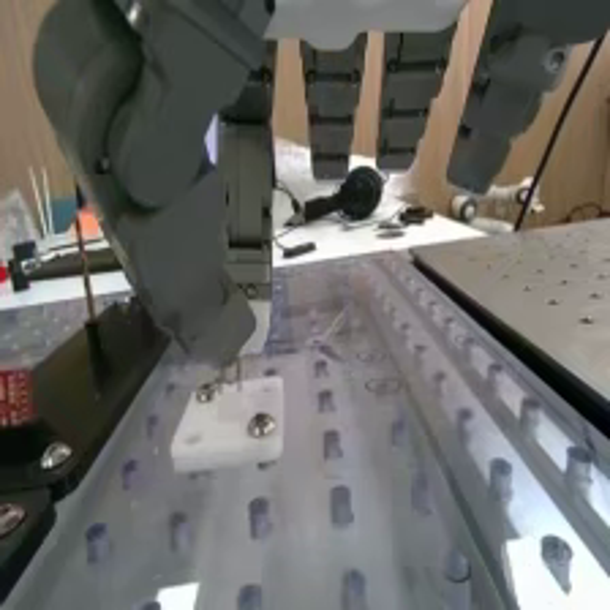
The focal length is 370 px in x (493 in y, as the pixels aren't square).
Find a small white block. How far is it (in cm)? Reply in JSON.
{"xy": [205, 439], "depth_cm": 13.3}
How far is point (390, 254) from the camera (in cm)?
34.4
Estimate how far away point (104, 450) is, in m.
0.147
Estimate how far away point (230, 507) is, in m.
0.115
